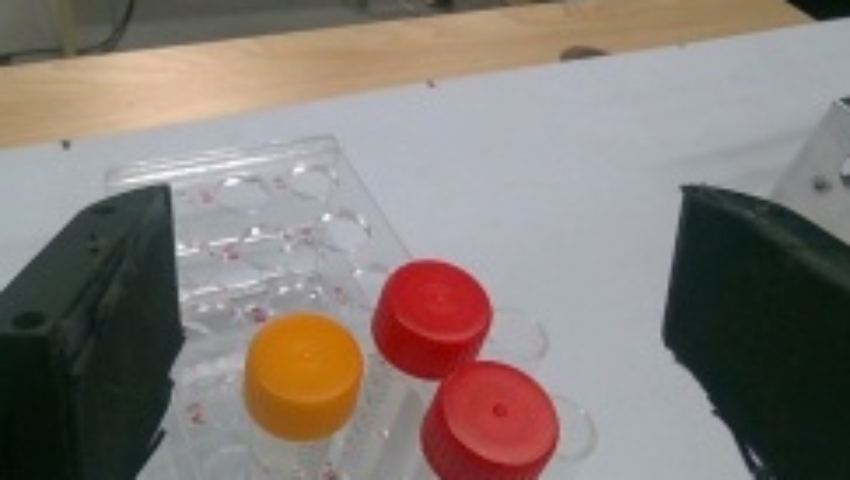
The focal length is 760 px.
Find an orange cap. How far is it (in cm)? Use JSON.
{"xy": [302, 369], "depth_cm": 13.1}
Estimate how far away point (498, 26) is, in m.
0.54
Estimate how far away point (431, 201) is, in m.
0.36
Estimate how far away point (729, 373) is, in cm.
9.2
